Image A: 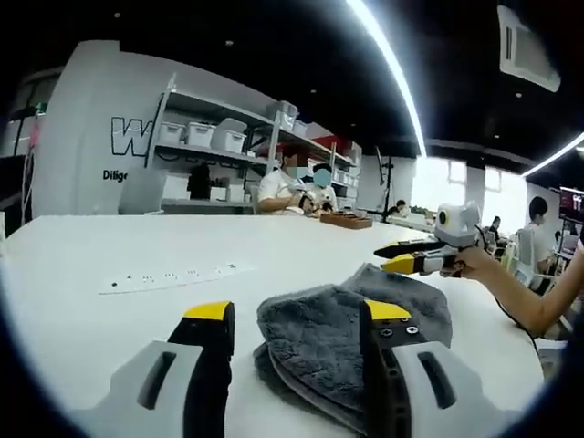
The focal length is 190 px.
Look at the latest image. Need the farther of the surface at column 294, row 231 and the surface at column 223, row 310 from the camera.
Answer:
The surface at column 294, row 231.
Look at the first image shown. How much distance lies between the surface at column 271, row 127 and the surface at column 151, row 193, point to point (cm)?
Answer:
180.9 centimetres.
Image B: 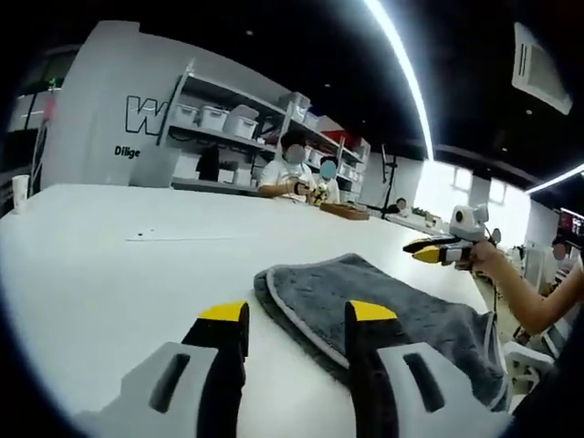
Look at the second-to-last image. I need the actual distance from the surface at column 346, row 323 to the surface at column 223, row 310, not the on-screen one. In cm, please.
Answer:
12.3 centimetres.
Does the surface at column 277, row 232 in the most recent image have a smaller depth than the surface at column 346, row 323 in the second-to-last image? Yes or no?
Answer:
No.
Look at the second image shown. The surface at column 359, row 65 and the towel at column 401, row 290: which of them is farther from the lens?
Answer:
The surface at column 359, row 65.
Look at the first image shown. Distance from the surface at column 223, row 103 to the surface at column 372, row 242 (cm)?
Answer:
201.3 centimetres.
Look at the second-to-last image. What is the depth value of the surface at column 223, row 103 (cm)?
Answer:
173.9 centimetres.
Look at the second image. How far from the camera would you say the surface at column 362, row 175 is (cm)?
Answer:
467.3 centimetres.
